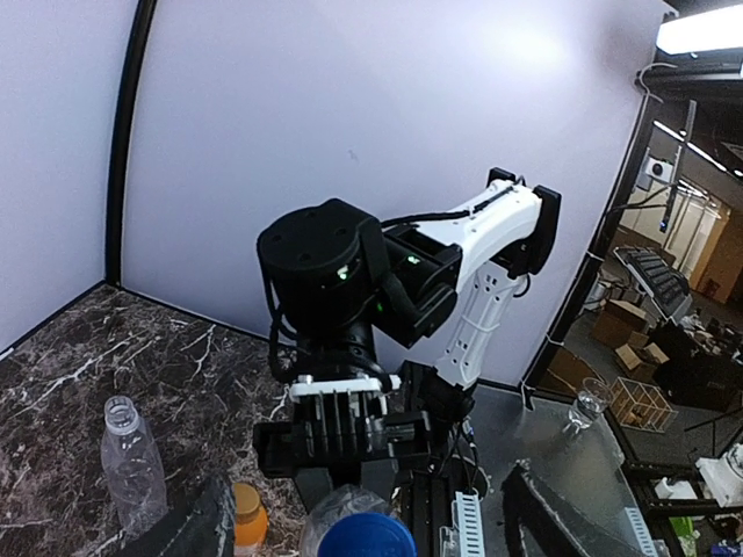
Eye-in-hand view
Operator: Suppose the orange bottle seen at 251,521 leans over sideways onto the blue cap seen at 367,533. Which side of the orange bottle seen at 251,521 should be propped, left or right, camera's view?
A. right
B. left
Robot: A
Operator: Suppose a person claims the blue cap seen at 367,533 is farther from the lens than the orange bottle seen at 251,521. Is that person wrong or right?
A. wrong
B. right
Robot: A
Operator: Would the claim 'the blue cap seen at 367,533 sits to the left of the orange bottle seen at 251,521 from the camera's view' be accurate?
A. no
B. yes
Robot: A
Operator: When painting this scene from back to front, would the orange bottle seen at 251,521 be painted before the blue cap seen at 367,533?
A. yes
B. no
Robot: A
